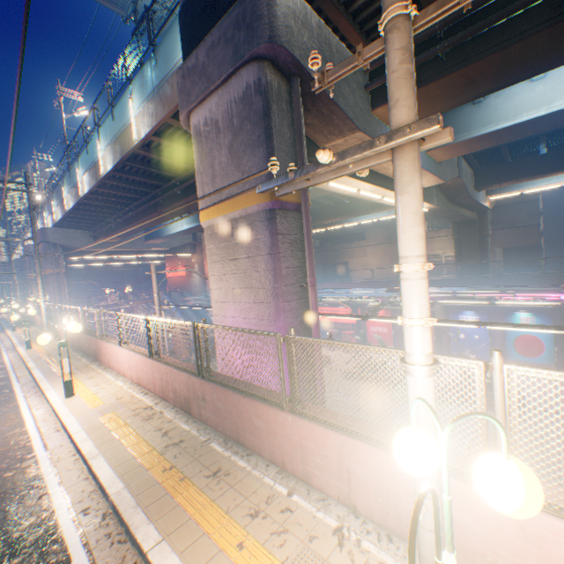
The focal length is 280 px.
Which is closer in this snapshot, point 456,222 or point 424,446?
point 424,446

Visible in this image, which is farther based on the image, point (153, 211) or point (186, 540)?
point (153, 211)

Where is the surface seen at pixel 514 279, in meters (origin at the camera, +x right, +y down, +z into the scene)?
(16.71, -0.16, 20.30)

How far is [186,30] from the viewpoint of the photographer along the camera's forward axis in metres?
7.88

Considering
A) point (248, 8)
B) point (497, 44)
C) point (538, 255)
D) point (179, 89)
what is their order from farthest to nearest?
point (538, 255) → point (179, 89) → point (497, 44) → point (248, 8)

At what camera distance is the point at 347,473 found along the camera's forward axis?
12.0 ft

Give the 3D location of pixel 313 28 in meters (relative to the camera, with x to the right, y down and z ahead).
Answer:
(0.74, -5.99, 6.67)

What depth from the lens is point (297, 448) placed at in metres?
4.23

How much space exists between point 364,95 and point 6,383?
1614cm

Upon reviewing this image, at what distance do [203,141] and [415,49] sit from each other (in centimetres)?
639

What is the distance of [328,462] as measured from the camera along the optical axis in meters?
3.85

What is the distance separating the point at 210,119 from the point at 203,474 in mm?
8072

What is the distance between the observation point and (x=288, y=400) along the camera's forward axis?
431cm

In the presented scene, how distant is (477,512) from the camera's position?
2668 mm

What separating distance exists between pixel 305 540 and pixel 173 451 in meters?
3.01

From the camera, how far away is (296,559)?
3.14m

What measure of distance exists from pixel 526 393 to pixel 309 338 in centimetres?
2158

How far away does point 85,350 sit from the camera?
13.1m

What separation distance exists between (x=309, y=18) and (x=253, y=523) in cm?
976

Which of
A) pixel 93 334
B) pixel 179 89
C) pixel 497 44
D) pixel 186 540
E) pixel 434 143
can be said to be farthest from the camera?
pixel 93 334

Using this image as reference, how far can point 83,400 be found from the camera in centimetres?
797

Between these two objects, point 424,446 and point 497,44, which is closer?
point 424,446

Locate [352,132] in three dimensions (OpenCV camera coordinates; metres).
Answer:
(2.09, -4.41, 8.32)
